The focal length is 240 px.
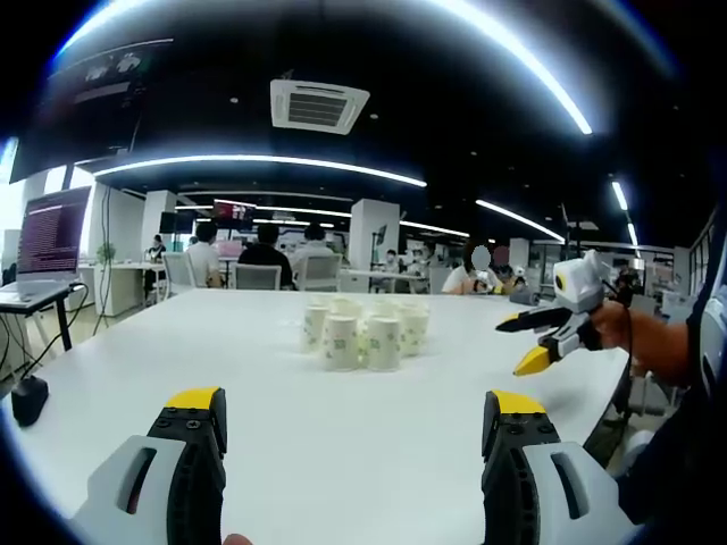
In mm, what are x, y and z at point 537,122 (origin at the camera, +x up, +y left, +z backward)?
(1751, -1906, -1602)

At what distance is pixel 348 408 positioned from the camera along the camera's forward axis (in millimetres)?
266

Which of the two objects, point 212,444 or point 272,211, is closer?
point 212,444

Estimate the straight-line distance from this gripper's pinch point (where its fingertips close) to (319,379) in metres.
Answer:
0.24

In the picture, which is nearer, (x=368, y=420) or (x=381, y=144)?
(x=368, y=420)

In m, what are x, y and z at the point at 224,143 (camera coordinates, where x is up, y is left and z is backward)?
(2.125, 2.054, -2.747)

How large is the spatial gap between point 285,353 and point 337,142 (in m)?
3.30

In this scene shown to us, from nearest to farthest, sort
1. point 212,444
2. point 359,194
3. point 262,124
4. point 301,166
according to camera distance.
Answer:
point 212,444
point 262,124
point 301,166
point 359,194

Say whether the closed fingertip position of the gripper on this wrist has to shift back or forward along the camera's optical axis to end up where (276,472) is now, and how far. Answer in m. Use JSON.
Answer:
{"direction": "forward", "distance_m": 0.023}

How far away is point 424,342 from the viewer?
53.5cm

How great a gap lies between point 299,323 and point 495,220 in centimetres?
522.6

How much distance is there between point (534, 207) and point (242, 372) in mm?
5639

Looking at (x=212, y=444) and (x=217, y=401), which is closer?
(x=212, y=444)

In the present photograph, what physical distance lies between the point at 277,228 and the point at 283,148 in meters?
1.77

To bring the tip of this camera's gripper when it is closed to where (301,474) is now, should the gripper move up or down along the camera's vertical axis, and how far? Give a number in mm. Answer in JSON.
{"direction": "down", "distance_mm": 109}

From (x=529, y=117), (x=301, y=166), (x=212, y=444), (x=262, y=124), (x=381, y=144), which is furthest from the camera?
(x=301, y=166)

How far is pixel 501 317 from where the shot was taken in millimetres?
825

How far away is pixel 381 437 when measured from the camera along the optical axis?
21.2cm

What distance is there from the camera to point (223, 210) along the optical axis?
2.57 m

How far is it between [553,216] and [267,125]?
5.85 meters

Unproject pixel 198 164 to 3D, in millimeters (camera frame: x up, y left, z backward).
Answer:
(2296, 3092, -3393)

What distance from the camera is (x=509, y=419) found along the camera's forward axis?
0.240 ft

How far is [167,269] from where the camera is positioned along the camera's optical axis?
1.72m

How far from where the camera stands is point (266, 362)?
0.37 meters

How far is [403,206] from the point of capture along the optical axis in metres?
4.95

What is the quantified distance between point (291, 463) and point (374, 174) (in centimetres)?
430.2

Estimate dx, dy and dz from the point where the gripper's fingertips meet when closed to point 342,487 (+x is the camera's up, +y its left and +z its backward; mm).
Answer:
(-112, 12, -18)
